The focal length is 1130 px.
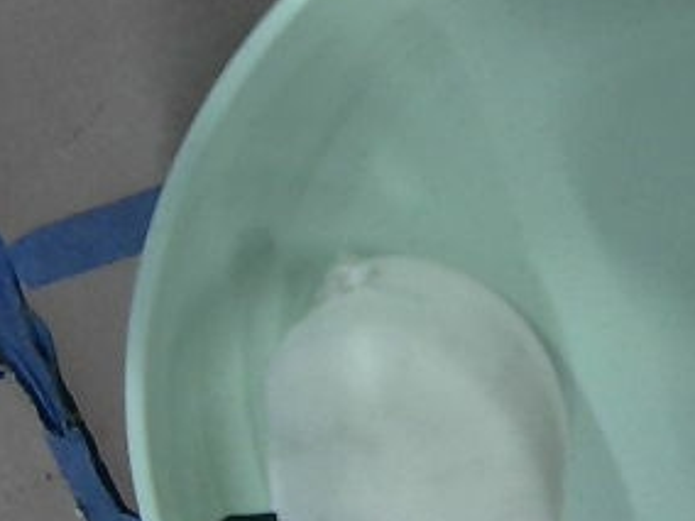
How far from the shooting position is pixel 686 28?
17.0 centimetres

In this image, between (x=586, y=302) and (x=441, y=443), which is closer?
(x=441, y=443)

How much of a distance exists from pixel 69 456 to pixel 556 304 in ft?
0.298

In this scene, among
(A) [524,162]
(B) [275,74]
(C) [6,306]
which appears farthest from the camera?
(C) [6,306]

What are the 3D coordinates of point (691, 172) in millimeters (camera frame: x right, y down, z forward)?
(56, -14, 180)

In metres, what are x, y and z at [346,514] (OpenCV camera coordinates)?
(0.000, 0.036, 0.170)

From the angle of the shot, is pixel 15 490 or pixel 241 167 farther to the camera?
pixel 15 490

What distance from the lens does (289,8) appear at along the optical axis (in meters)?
0.153

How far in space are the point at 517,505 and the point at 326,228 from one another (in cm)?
5.2

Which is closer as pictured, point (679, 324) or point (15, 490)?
point (679, 324)

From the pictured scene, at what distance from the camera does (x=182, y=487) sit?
18.8 cm

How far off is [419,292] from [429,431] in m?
0.023

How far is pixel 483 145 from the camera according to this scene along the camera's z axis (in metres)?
0.180

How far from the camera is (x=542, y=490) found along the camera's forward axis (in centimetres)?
17.3

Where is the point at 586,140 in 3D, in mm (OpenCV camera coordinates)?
(38, -19, 179)

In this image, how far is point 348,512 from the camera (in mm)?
170

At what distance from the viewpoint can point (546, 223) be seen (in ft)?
0.607

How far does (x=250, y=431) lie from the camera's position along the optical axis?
0.639 feet

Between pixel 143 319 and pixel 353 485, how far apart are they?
1.53 inches

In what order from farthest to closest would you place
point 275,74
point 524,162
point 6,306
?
point 6,306
point 524,162
point 275,74

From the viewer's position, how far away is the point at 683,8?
6.65 inches

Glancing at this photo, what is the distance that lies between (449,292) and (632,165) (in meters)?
0.036

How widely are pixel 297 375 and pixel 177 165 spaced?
1.37 inches
